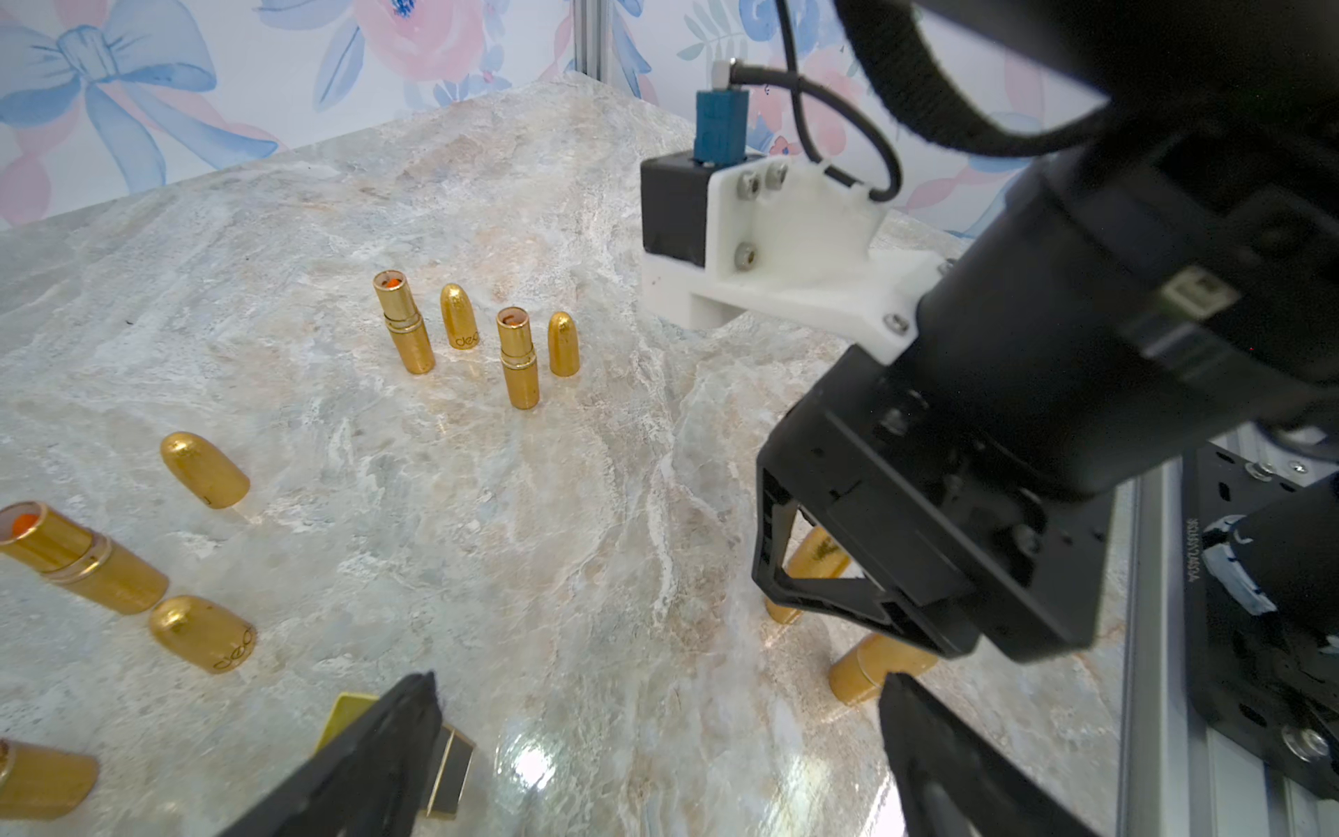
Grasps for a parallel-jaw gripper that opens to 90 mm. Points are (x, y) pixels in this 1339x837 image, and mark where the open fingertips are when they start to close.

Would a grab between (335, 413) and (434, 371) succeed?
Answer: No

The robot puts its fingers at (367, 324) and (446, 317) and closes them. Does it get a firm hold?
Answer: Yes

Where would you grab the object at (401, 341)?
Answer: [[369, 335], [440, 317]]

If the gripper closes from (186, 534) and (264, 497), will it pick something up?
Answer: No

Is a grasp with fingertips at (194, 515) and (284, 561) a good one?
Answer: No

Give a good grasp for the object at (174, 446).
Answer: [[161, 513], [271, 455]]

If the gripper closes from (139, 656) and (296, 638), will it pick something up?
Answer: Yes

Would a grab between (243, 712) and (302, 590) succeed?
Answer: No

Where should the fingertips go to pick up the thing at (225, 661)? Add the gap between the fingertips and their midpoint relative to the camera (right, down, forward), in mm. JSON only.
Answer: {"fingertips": [[171, 703], [260, 586]], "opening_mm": 44, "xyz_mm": [-179, 82, 190]}

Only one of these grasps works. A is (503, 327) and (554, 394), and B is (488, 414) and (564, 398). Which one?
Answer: A

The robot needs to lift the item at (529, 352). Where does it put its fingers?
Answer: [[484, 367], [556, 358]]

